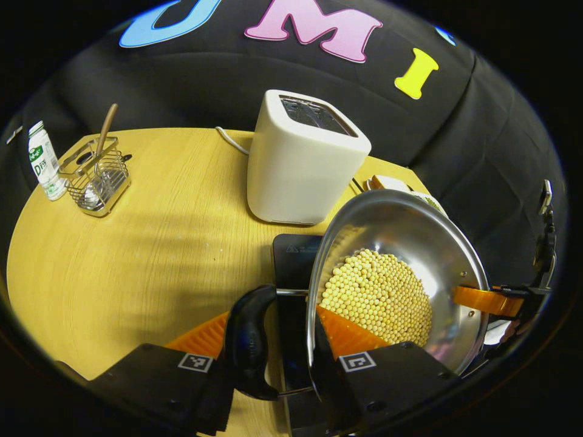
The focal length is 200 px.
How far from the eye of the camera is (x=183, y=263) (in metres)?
0.218

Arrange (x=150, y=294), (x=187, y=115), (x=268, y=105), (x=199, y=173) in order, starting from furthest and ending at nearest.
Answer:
(x=187, y=115) → (x=199, y=173) → (x=268, y=105) → (x=150, y=294)

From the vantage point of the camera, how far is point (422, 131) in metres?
0.636

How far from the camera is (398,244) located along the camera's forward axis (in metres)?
0.233

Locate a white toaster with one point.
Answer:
(301, 164)

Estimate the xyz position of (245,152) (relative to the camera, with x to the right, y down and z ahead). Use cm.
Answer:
(-10.2, -16.9, 40.7)

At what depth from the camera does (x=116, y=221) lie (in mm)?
209

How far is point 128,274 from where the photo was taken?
17.5 centimetres

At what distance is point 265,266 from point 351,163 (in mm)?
187

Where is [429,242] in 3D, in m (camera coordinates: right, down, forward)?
(0.194, 0.036, 0.223)

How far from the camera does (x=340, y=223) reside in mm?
151

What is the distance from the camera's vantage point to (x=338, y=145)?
190 millimetres

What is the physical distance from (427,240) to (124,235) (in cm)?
42.6

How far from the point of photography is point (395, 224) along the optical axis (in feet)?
0.718

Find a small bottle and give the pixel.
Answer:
(43, 161)

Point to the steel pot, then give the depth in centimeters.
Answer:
(422, 243), 22.6 centimeters

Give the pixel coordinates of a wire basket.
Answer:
(98, 176)

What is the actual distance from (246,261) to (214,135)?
38.6 cm

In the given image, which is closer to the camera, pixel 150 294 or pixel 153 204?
pixel 150 294

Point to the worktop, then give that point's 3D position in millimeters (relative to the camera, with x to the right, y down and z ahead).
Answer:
(143, 255), at (-194, 54, 200)

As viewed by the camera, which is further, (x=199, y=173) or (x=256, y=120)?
(x=256, y=120)

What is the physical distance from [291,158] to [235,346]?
19.2 cm
